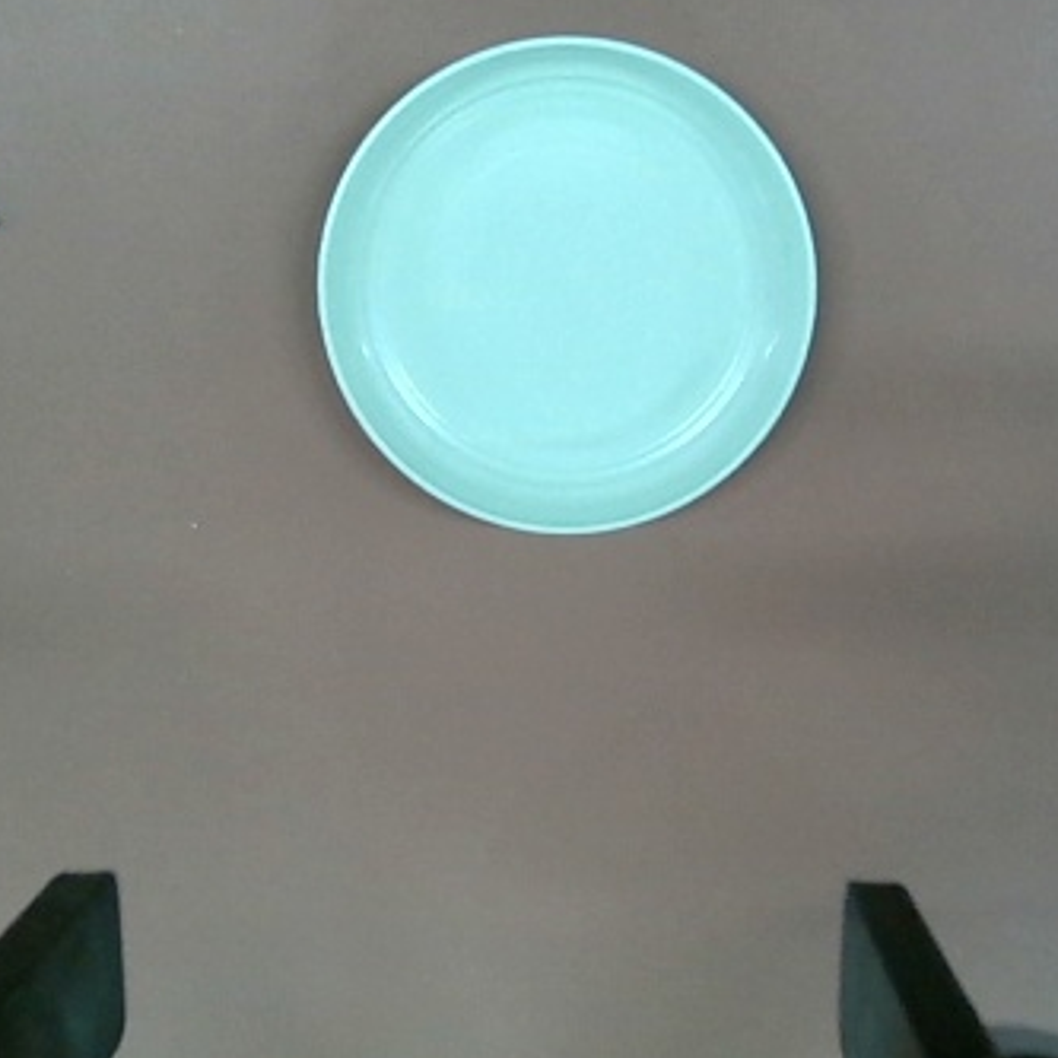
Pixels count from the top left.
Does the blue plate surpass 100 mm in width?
yes
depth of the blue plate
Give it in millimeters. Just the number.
507
